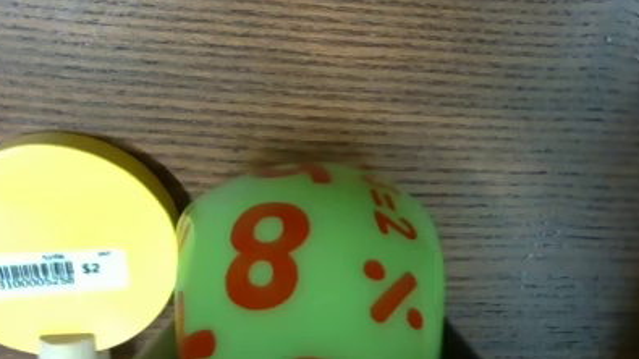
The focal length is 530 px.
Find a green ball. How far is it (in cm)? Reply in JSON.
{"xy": [308, 306], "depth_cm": 6.6}
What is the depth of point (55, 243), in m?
0.108
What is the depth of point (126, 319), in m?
0.116
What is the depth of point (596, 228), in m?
0.129
